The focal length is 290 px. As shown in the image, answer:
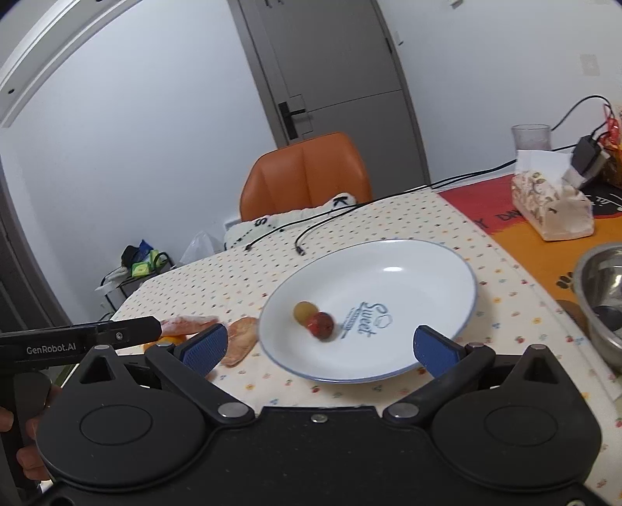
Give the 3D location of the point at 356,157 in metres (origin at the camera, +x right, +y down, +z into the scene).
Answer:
(0.110, -0.296, 0.828)

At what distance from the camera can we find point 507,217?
374 mm

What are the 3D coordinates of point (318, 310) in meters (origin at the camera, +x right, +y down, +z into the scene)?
(-0.002, 0.055, 0.297)

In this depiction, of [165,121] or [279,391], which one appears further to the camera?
[165,121]

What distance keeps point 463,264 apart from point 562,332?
0.378 ft

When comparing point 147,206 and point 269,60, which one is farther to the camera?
point 147,206

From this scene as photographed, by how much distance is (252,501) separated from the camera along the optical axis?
3.3 centimetres

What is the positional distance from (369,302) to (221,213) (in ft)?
5.581

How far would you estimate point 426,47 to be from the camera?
1.063 metres

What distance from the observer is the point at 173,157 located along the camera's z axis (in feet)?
5.381

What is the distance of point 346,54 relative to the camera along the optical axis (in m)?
1.428

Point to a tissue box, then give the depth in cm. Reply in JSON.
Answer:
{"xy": [552, 206], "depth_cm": 26.6}

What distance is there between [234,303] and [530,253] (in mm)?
401

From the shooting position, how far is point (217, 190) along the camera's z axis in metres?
1.757

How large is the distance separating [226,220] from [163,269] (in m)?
0.566

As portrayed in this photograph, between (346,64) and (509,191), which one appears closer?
(509,191)

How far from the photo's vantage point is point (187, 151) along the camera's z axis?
5.354 ft

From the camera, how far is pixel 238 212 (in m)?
1.823
